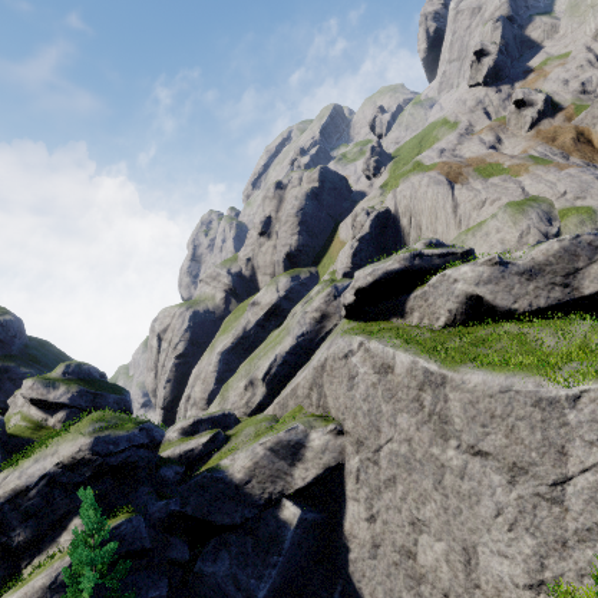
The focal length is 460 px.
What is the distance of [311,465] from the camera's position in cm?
3160

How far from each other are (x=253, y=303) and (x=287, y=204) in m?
20.0

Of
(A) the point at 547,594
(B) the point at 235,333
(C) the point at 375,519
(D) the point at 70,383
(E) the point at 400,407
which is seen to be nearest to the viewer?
(A) the point at 547,594

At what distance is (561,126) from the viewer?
63485mm

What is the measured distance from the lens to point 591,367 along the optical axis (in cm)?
2085

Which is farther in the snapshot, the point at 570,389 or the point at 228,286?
the point at 228,286

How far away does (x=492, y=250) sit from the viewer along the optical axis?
4241 cm

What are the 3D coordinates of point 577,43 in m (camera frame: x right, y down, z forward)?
(45.58, -42.36, 79.01)

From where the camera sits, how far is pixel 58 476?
25.8 meters

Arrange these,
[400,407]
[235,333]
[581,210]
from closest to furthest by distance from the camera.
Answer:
[400,407] → [581,210] → [235,333]

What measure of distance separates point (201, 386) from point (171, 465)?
106 feet

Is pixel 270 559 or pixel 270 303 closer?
pixel 270 559

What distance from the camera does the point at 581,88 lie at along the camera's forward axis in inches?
2720

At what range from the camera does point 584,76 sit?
70.8 metres

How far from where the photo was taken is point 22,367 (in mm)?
51997

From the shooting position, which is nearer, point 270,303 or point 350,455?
point 350,455

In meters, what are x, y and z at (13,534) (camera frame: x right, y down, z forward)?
(-16.68, 13.69, 25.80)

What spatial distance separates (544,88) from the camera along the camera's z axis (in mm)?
74495

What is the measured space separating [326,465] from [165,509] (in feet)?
35.2

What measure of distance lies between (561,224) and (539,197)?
5.06 meters

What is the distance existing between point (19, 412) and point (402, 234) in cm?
4530

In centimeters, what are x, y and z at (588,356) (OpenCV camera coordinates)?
(1309, 258, 2241)

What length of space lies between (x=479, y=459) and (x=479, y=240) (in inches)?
1025
